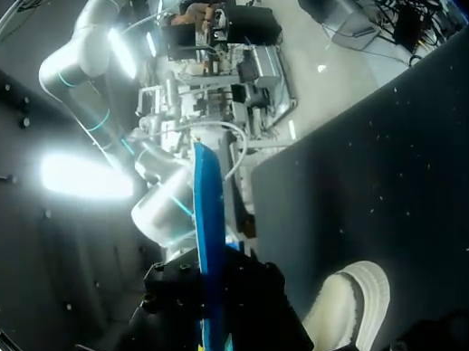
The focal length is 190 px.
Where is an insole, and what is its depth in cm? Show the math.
Location: (205, 219)
Opposite edges: (199, 267), (223, 265)
Apparent size = sqrt((223 - 199)^2 + (267 - 265)^2) = 24 px
True size: about 1.1 cm
Depth = focal length * true size / apparent size = 190 * 1.1 / 24 = 8.7 cm
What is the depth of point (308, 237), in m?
0.289
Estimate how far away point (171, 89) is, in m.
1.694
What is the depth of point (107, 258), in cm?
343.9
